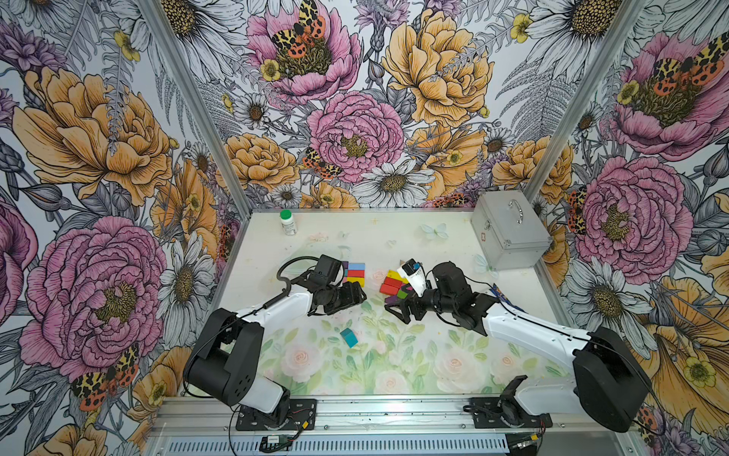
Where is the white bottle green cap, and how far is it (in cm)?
(289, 227), 110.8 cm
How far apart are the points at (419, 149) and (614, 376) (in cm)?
83.2
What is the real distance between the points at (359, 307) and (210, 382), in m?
0.550
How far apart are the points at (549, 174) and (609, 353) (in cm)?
81.1
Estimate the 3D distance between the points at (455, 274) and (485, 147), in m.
0.621
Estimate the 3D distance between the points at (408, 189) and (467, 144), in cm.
28.9
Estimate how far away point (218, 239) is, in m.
1.065
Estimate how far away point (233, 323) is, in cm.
46.8
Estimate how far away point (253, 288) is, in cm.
100.1
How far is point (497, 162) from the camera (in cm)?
110.1
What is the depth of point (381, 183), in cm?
117.5
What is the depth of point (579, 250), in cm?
93.8
